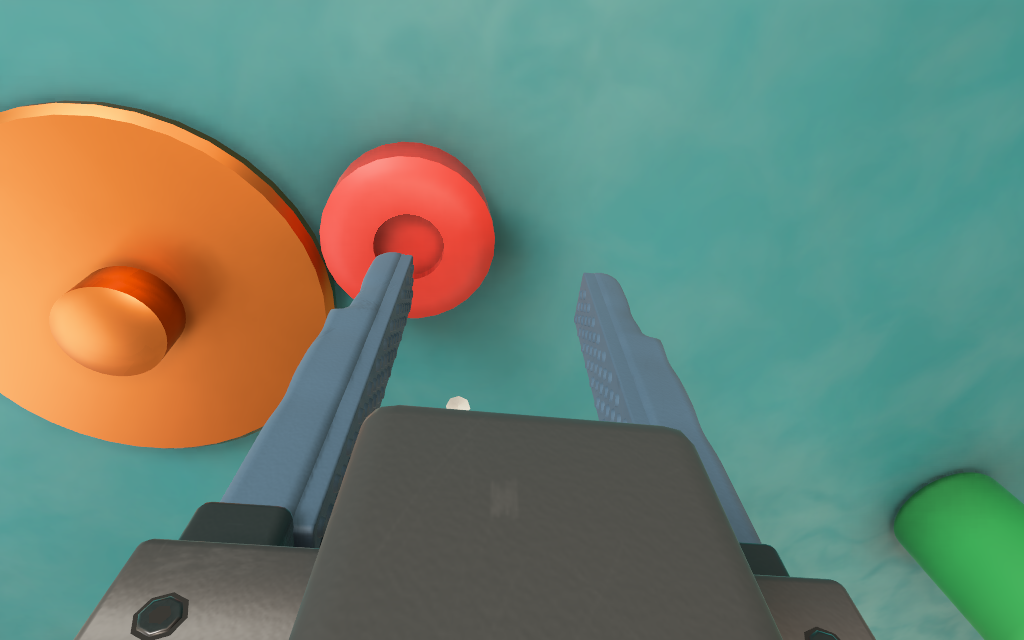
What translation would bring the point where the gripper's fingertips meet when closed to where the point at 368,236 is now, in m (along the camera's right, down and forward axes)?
(-0.043, -0.018, 0.015)

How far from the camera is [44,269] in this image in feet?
0.630

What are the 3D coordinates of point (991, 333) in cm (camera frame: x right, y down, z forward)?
(24.2, 0.7, 27.5)

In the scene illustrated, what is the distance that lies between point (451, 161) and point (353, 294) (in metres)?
0.059

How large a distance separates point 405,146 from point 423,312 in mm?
59

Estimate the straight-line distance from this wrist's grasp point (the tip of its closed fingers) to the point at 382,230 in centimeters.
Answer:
4.8

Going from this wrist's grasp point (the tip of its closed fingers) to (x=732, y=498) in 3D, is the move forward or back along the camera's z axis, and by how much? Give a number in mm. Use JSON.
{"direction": "back", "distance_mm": 79}

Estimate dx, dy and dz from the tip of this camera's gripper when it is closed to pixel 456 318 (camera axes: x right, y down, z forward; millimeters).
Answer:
(-19, 9, 64)

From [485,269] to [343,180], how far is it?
56 millimetres

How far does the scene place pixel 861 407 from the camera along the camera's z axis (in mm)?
289

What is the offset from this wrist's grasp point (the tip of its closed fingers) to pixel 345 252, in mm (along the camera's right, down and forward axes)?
(-52, -13, 16)

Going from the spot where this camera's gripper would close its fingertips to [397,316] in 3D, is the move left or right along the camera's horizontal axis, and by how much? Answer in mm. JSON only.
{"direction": "left", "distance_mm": 25}

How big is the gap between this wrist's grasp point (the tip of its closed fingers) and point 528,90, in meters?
0.075

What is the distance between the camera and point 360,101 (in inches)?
7.32

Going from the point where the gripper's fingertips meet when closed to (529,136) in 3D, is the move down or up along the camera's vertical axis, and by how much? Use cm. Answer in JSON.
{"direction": "up", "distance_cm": 5.7}

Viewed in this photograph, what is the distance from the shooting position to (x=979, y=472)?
33.0 cm

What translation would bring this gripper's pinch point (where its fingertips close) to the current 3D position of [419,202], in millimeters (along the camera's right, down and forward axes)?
(-26, -29, 11)

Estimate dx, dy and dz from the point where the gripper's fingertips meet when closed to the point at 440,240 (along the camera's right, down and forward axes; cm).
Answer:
(-2.0, -1.8, 2.3)

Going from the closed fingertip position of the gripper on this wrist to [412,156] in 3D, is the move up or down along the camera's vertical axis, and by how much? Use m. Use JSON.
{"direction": "up", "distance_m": 0.043}

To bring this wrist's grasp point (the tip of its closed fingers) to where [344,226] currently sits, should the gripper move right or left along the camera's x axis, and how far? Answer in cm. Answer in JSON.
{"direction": "left", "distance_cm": 5.1}
